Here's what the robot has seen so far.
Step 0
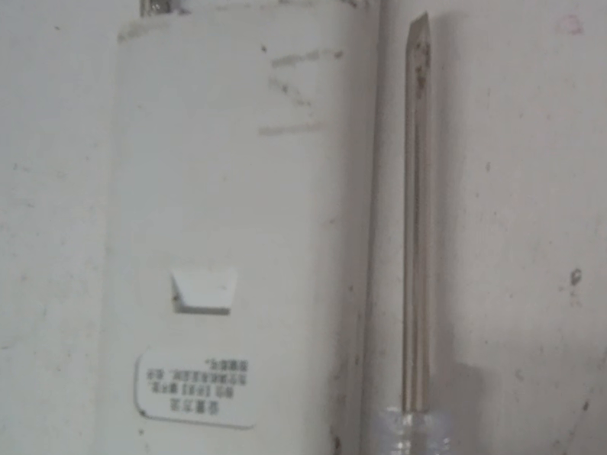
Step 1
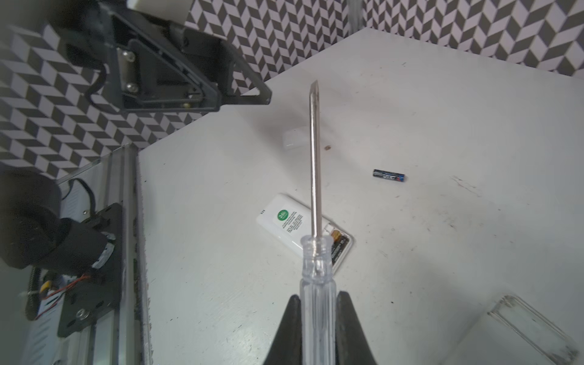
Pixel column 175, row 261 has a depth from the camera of 28.4 cm.
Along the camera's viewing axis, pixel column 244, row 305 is 23.0 cm out.
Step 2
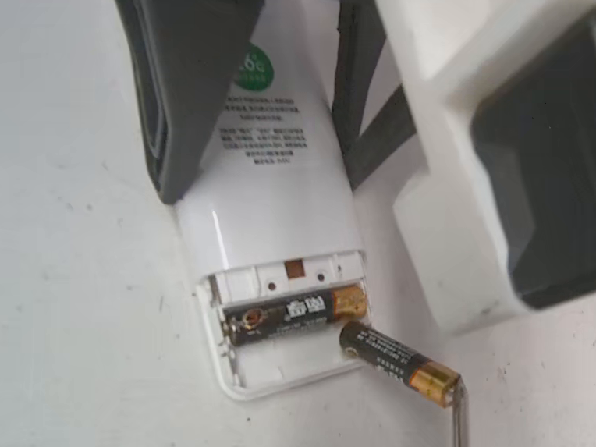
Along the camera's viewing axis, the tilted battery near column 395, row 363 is 14.7 cm out.
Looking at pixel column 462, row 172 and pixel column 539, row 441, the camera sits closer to pixel column 462, row 172.
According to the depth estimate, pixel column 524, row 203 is 6.7 cm from the camera.
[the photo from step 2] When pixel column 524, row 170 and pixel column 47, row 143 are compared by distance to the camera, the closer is pixel column 524, row 170.
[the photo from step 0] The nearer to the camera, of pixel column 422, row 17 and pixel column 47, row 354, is pixel column 422, row 17.
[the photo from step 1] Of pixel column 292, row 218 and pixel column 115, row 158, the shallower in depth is pixel column 292, row 218.
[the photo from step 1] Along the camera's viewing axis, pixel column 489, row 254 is 20.9 cm out.
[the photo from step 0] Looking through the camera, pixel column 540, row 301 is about 8.7 cm away.
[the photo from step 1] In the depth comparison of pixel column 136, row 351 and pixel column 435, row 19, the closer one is pixel column 136, row 351.
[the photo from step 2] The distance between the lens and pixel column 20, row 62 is 17.7 cm.
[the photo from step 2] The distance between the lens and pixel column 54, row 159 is 17.1 cm.
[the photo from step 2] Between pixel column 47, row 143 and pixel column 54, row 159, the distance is 0.5 cm.
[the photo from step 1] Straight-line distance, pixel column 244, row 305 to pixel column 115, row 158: 50.5 cm.
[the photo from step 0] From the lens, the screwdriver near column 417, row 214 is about 10.0 cm away.
